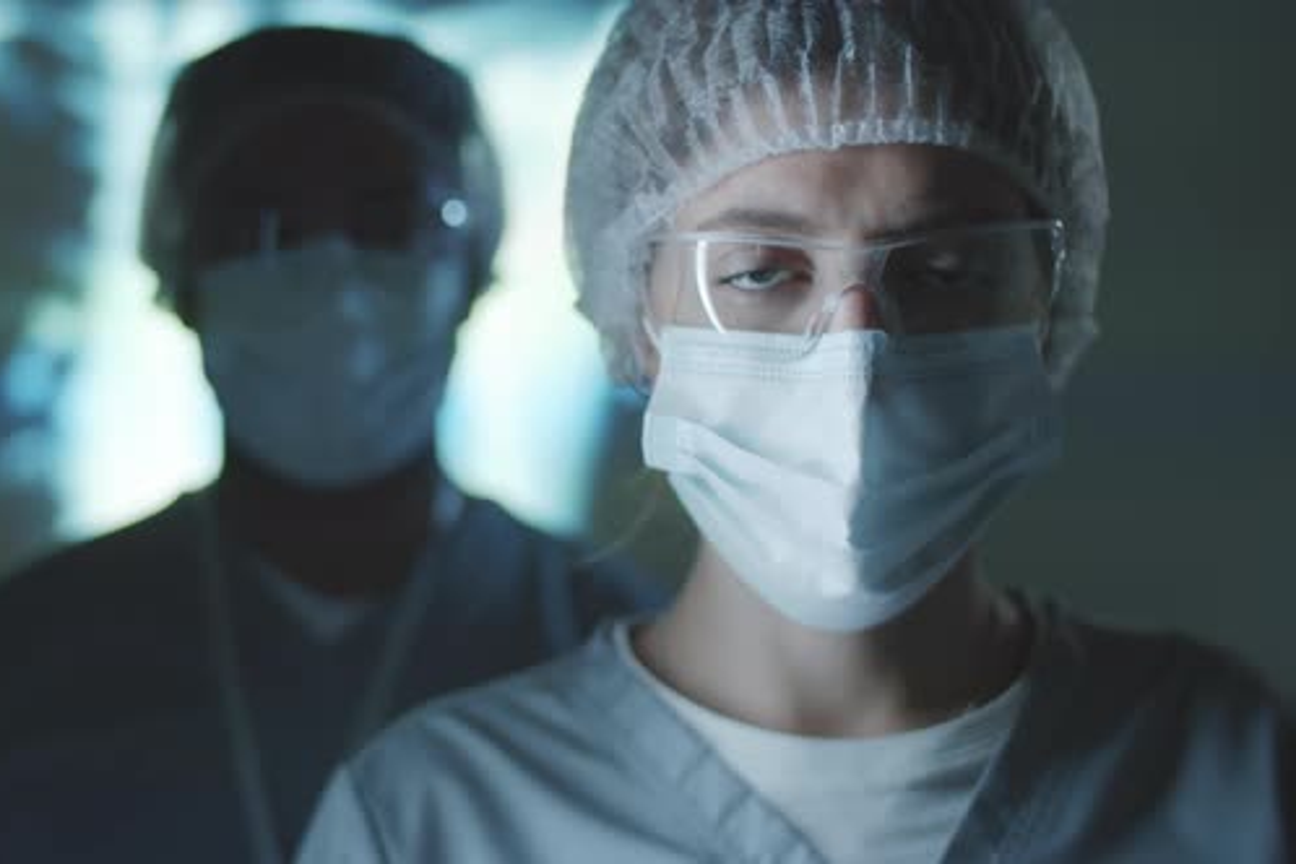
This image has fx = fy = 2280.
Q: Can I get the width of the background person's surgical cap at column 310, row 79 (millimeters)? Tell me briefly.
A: It's about 154 mm across.
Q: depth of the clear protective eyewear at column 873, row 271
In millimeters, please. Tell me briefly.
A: 815 mm, roughly.
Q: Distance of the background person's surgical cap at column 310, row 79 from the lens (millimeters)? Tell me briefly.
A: The depth is 1084 mm.
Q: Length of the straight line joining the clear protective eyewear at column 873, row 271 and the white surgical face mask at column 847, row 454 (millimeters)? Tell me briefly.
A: About 66 mm apart.
